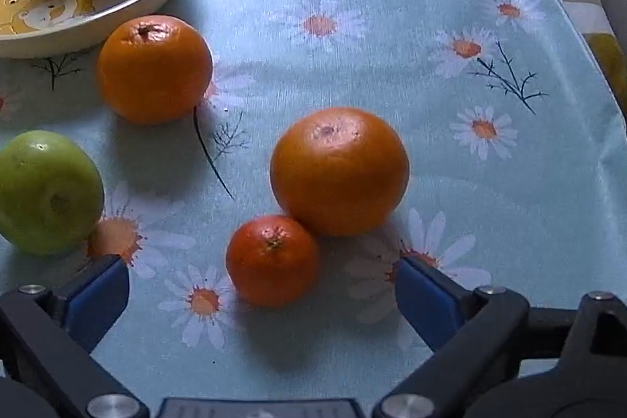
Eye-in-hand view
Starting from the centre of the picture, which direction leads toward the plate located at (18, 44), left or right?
left

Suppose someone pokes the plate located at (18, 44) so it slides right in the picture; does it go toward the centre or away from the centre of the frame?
toward the centre

